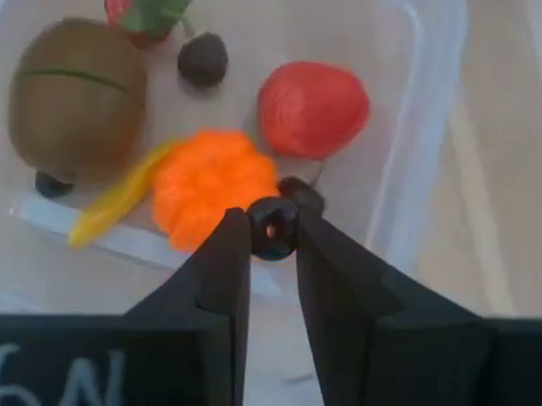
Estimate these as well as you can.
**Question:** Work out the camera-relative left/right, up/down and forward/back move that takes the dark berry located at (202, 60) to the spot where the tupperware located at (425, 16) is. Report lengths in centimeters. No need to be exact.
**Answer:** 13 centimetres to the right, 4 centimetres up, 6 centimetres forward.

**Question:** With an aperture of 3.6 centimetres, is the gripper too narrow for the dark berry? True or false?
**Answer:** False.

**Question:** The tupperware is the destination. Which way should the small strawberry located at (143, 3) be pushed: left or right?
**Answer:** Right.

